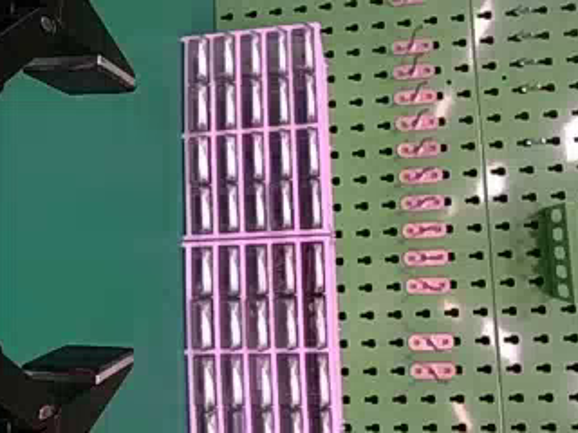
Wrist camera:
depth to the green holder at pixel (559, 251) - 0.61 meters
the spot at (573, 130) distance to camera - 0.66 meters
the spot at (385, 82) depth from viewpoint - 0.73 meters
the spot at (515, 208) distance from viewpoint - 0.66 meters
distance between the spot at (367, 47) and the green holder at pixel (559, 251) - 0.50 meters
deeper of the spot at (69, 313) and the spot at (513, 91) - The spot at (513, 91)
